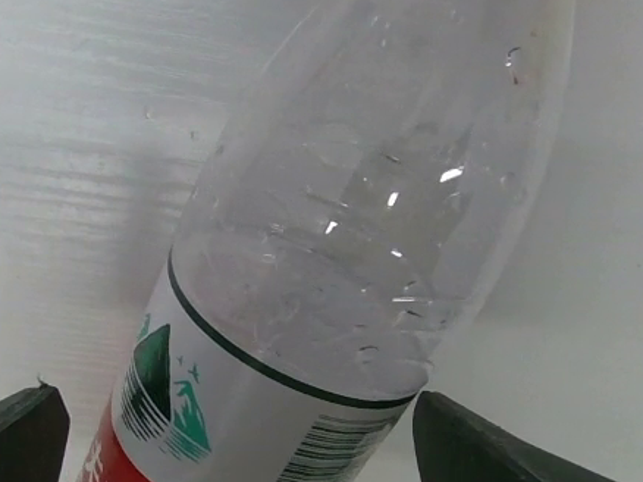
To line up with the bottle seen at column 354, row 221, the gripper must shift right.
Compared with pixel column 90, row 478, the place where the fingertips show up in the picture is higher.
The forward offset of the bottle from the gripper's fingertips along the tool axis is 12 millimeters.
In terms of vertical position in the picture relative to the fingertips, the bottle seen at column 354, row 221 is further up.
